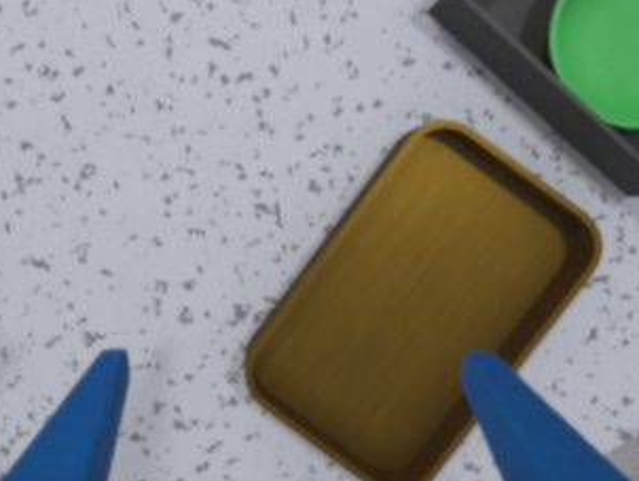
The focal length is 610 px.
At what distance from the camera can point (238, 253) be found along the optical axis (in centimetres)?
32.8

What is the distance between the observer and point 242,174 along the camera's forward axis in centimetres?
32.4

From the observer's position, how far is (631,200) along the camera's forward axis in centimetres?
35.3

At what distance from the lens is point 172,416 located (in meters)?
0.331

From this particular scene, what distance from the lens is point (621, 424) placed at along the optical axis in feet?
1.194

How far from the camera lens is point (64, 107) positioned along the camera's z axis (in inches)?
12.11
